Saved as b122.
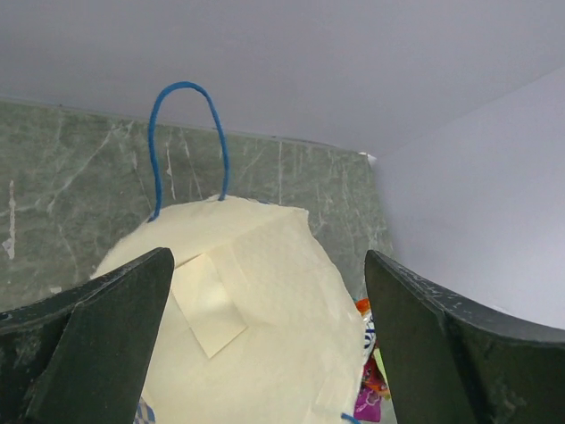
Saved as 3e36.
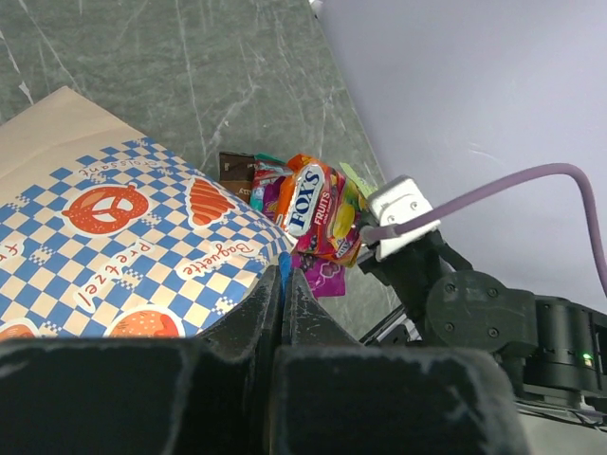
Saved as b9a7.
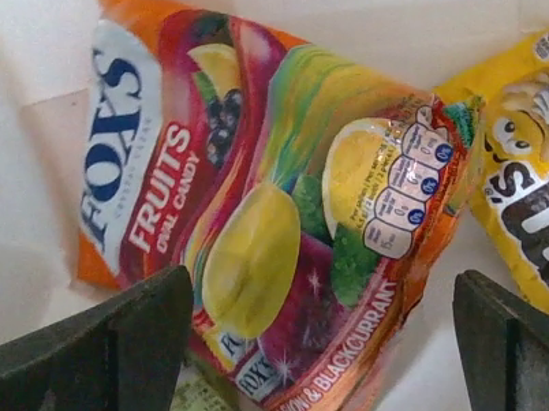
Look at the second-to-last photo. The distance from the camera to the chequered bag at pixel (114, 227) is 9.7 inches.
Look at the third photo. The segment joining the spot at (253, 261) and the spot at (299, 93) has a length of 1.9 inches.
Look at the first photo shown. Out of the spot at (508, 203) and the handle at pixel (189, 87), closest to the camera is the handle at pixel (189, 87).
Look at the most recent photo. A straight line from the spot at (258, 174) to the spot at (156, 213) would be 1.7 inches long.
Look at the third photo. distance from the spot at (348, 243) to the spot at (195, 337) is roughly 2.6 inches
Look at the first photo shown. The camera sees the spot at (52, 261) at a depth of 18.0 inches.
